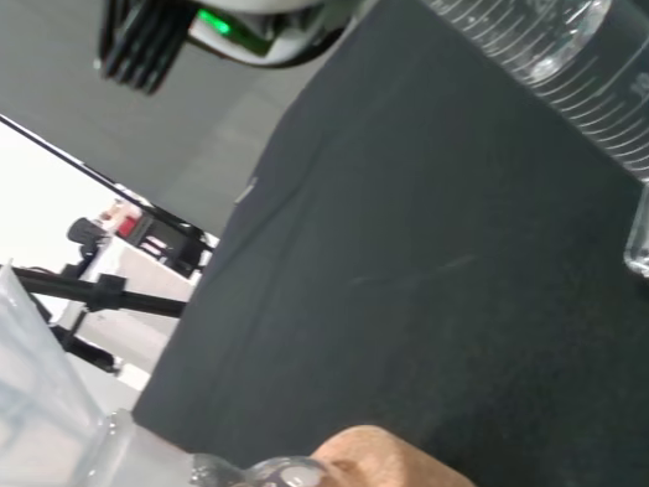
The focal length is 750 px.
### distance camera the cylinder seen at (x=591, y=73)
[centimetres] No need to be exact. Just the number. Answer absent if you can't see it.
16

